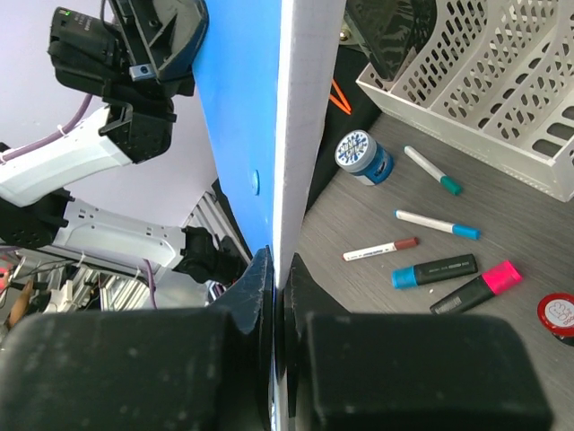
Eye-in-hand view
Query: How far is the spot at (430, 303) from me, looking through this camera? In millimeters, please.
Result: ~442 mm
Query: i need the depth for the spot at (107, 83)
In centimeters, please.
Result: ~35.5 cm
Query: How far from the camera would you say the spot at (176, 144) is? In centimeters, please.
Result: ~86.7 cm
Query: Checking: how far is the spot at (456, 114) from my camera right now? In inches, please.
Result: ~18.6 in
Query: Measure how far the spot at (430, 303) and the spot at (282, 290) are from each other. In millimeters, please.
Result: ~396 mm
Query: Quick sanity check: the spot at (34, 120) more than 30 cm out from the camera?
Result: yes
